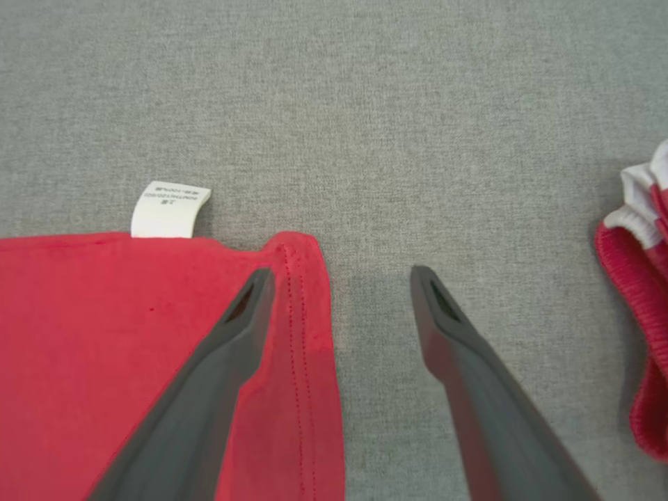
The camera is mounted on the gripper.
Could you estimate how far the care label seen at [169, 208] is from the camera?
A) 14.1cm
B) 28.8cm
C) 59.0cm
D) 6.9cm
A

What distance is there between point [0, 151] and the care label seen at [169, 208]?
A) 16.2cm
B) 9.7cm
B

Determine the distance from point [261, 452] to point [189, 197].
A) 19.2cm
B) 3.5cm
C) 6.1cm
D) 10.8cm
D

